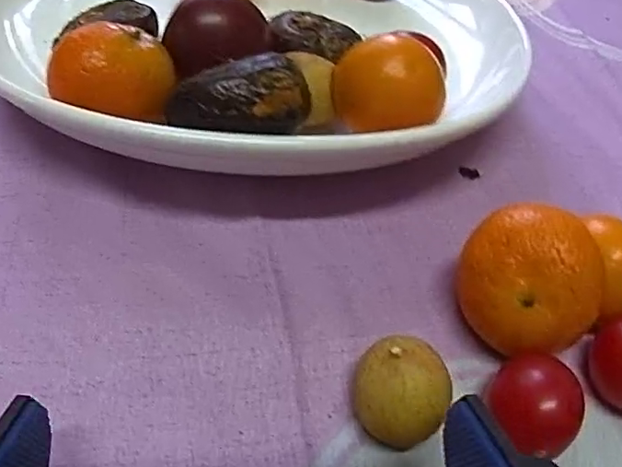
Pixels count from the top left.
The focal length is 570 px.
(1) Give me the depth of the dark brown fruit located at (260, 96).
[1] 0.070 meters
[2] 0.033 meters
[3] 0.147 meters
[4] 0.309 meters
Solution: 3
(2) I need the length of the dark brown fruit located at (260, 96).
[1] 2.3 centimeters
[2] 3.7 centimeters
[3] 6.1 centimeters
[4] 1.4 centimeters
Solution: 2
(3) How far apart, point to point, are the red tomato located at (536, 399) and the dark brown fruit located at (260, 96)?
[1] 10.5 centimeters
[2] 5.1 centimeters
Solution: 1
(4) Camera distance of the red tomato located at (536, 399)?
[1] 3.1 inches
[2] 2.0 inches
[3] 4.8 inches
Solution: 3
